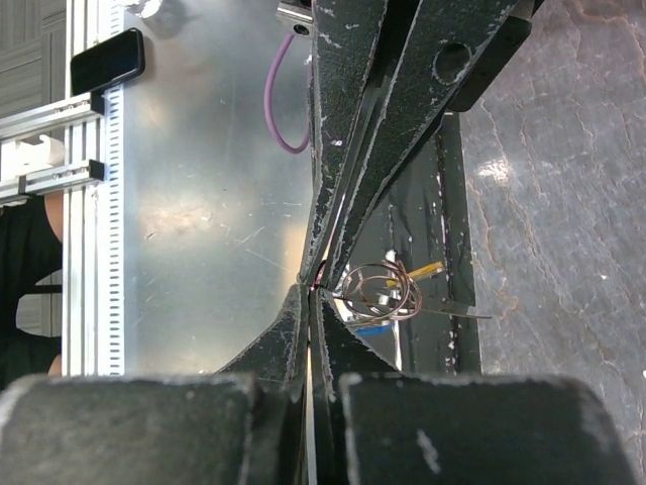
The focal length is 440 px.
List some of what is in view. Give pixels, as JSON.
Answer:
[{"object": "keyring", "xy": [383, 291]}, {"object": "yellow-gold key", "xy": [423, 270]}]

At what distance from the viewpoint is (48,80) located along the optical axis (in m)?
1.896

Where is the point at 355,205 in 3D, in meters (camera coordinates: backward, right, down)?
(-0.125, 0.009, -0.011)

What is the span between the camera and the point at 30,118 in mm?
714

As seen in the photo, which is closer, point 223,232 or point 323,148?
point 323,148

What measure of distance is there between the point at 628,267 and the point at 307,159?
0.371m

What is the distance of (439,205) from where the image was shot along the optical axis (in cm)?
50.0

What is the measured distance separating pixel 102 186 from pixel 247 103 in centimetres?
27.5

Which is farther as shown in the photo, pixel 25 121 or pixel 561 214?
pixel 25 121

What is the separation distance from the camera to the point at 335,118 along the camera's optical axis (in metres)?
0.113

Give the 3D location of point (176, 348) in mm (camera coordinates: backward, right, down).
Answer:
(-602, -205, 147)

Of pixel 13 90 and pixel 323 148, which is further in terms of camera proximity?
pixel 13 90

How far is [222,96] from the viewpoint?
61.1 cm

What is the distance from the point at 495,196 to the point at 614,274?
138mm

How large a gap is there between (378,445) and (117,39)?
79.0cm

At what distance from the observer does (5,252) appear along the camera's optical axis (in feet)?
2.818

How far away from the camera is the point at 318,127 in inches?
4.59

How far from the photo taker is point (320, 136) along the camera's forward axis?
116 millimetres
